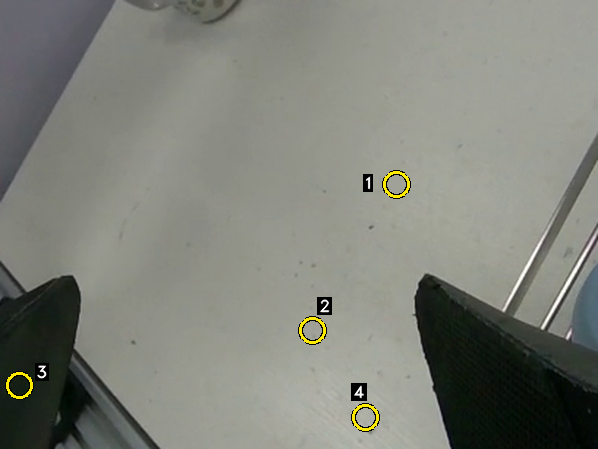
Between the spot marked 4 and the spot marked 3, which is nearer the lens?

The spot marked 3.

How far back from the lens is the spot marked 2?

Approximately 419 mm.

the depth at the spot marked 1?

Approximately 423 mm.

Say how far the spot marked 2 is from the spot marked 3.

Approximately 323 mm.

